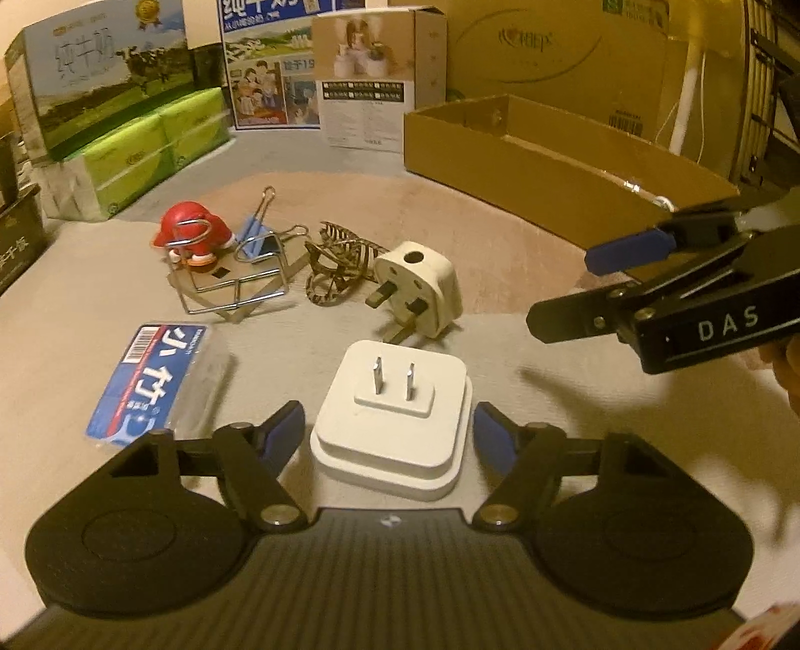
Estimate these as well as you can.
Question: Distance, the square white charger located at column 384, row 441 to the red figurine located at column 220, row 238?
Answer: 7.8 in

Question: How much is the width of the square white charger located at column 384, row 441?
Answer: 2.3 in

Question: Distance of the square white charger located at column 384, row 441 from the lens?
Answer: 5.3 in

